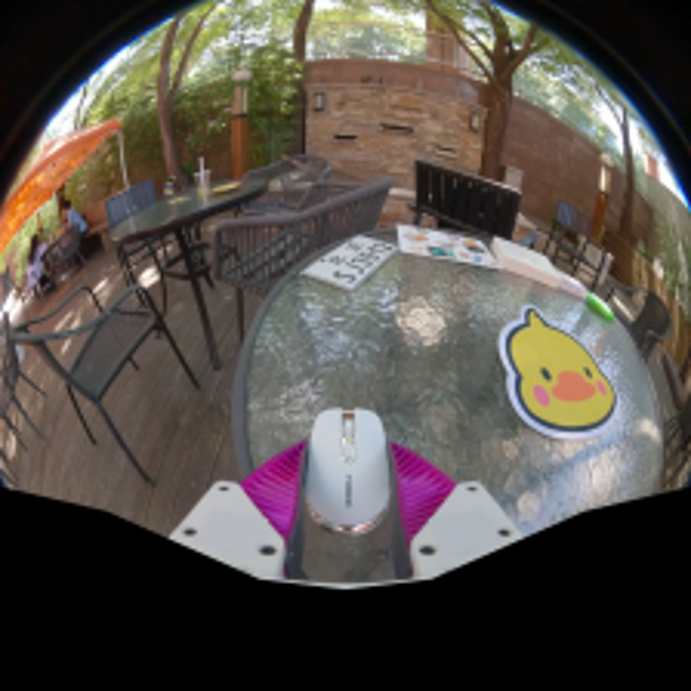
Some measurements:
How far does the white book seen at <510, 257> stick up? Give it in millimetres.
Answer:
25 mm
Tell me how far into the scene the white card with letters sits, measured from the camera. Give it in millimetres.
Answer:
410 mm
